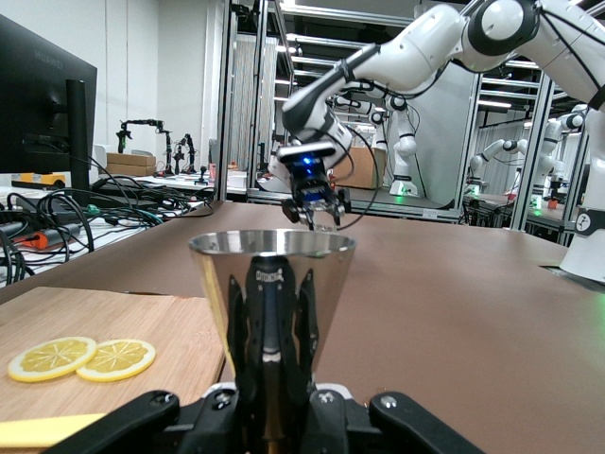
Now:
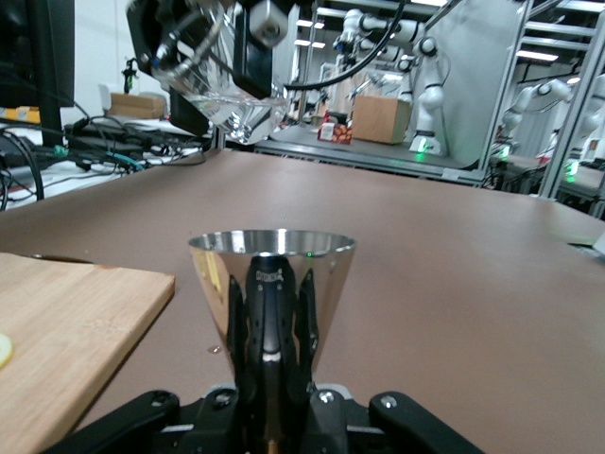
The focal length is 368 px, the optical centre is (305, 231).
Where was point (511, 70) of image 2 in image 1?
[474, 119]
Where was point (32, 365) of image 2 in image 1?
[172, 358]
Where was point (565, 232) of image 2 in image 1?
[536, 257]
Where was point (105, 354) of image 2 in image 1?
[216, 351]
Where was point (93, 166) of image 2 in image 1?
[120, 221]
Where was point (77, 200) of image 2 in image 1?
[123, 249]
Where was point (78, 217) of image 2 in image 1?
[132, 263]
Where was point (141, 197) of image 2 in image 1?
[174, 245]
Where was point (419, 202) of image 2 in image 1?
[408, 239]
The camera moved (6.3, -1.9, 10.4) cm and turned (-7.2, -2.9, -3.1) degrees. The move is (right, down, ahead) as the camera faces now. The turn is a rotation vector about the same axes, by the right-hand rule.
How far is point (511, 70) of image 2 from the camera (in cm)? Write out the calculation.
Match in image 1: (474, 119)
Lens distortion: small
Without the rotation = (474, 119) rotated by (7.2, 2.9, 3.1) degrees = (513, 73)
Parallax in y = 73 - 70 = 3 px, too small to triangulate
Depth: about 171.9 cm
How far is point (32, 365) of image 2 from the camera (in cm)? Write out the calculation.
Match in image 1: (172, 358)
Lens distortion: small
Without the rotation = (172, 358) rotated by (7.2, 2.9, 3.1) degrees = (192, 300)
Parallax in x = 192 - 32 = 160 px
Pixels from centre = 192 - 305 = -113 px
Depth = (focal length * move right - pixels from centre * move ahead) / parallax = (368 * 6.3 - (-113) * 10.4) / 160 = (2318.4 - (-1175.2)) / 160 = 3493.6 / 160 = 21.8 cm
